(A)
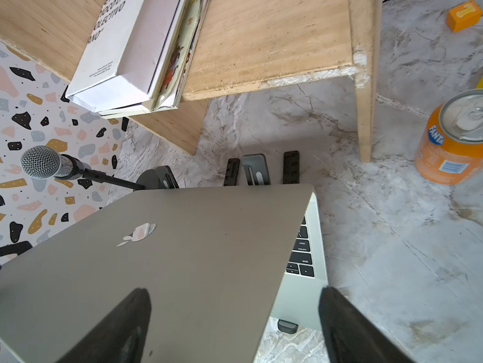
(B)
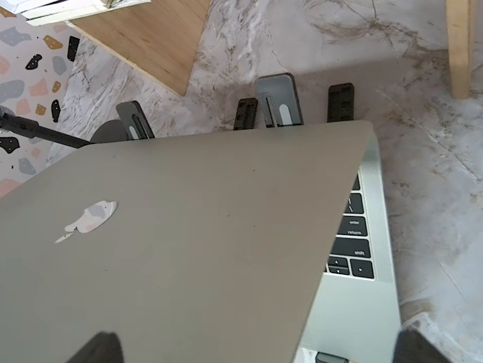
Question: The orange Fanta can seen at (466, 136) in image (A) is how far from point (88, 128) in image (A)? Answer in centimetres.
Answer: 89.5

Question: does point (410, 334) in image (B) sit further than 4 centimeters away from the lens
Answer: yes

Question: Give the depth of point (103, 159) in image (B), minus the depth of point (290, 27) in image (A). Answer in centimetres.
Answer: 9.0

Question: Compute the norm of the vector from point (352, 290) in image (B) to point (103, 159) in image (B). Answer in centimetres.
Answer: 24.1

